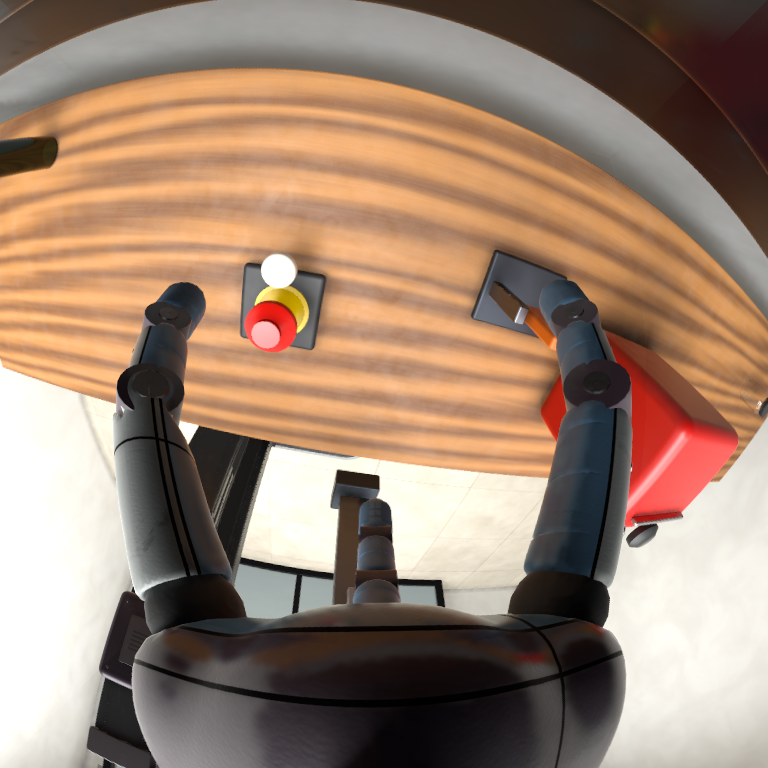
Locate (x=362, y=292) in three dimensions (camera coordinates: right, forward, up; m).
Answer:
(-0.030, 0.459, 0.129)

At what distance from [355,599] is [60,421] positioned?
7.194ft

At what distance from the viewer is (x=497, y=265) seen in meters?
0.426

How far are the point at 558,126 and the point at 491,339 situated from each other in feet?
1.412

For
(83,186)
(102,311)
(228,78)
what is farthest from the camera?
(102,311)

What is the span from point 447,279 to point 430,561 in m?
2.596

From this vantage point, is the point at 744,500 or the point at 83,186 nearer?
the point at 83,186

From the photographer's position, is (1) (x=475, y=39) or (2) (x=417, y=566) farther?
(2) (x=417, y=566)

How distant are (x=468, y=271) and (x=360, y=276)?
0.500 feet

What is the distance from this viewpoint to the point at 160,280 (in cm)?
42.5

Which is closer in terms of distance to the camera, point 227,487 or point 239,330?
point 239,330

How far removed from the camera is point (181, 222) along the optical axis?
0.381 metres

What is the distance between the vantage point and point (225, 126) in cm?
31.3

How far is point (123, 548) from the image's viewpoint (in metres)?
1.968

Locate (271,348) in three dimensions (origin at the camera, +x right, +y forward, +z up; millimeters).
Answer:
(-143, 406, 45)

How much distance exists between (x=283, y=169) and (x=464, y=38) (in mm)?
288

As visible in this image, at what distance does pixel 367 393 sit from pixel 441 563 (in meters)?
2.506

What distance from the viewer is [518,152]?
0.346 meters

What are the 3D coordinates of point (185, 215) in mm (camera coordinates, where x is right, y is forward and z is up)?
(-283, 376, 240)

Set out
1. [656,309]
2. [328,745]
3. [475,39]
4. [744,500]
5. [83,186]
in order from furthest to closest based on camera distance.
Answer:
[744,500] → [656,309] → [83,186] → [475,39] → [328,745]

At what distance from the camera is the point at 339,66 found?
1.328 ft

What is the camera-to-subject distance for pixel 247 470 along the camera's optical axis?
109.0 cm

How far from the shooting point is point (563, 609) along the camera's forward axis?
0.128 feet
